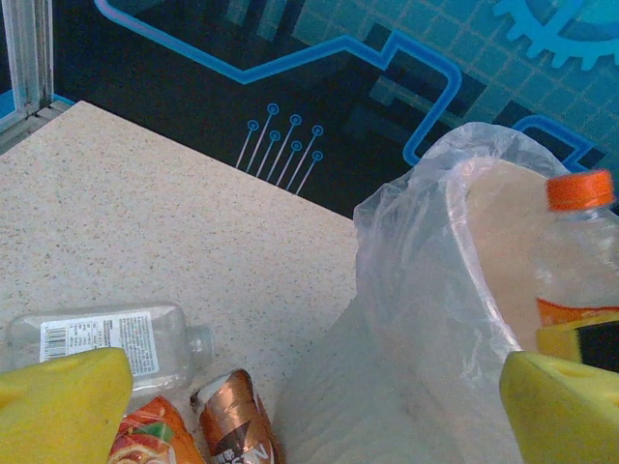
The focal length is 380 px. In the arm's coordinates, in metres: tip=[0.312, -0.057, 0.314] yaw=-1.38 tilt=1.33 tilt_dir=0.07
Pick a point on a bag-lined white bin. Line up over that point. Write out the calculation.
Bag-lined white bin: at (416, 309)
Spot straight below the gripper: below the image
Error right in the image ≈ 0.073 m
Error up in the image ≈ 0.065 m
Image right, in the arm's axes = (cos(yaw), sin(yaw)) = (cos(-1.38), sin(-1.38)) = (0.190, -0.982)
Image up, in the arm's axes = (-sin(yaw), cos(yaw)) = (0.982, 0.190)
Move = error right × image right + error up × image up = 0.073 × (0.190, -0.982) + 0.065 × (0.982, 0.190) = (0.078, -0.059) m
Goal = tip + move = (0.312, -0.057) + (0.078, -0.059) = (0.390, -0.116) m
Distance to move = √(0.078² + (-0.059)²) = 0.098 m
Lined up already (within 0.02 m)? 0.098 ≥ 0.02, so no
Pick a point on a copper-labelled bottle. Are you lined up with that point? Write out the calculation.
Copper-labelled bottle: at (234, 420)
Spot straight below the gripper: below the image
Error right in the image ≈ 0.045 m
Error up in the image ≈ 0.076 m
Image right, in the arm's axes = (cos(yaw), sin(yaw)) = (cos(-1.38), sin(-1.38)) = (0.190, -0.982)
Image up, in the arm's axes = (-sin(yaw), cos(yaw)) = (0.982, 0.190)
Move = error right × image right + error up × image up = 0.045 × (0.190, -0.982) + 0.076 × (0.982, 0.190) = (0.083, -0.030) m
Goal = tip + move = (0.312, -0.057) + (0.083, -0.030) = (0.395, -0.087) m
Distance to move = √(0.083² + (-0.030)²) = 0.088 m
Lined up (within 0.02 m)? 0.088 ≥ 0.02, so no
